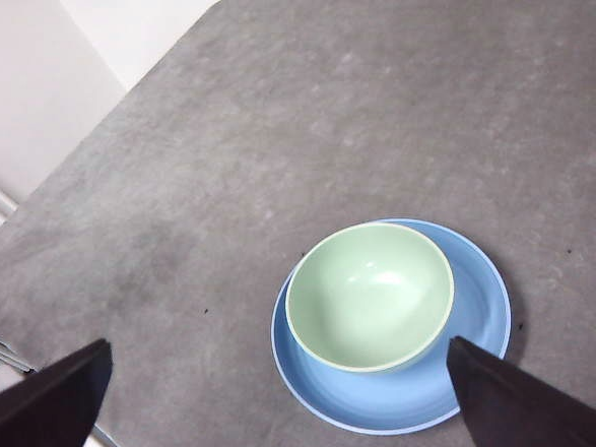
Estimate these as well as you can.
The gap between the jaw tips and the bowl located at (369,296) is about 0.312 m.
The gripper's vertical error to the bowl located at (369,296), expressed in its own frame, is 0.128 m down.
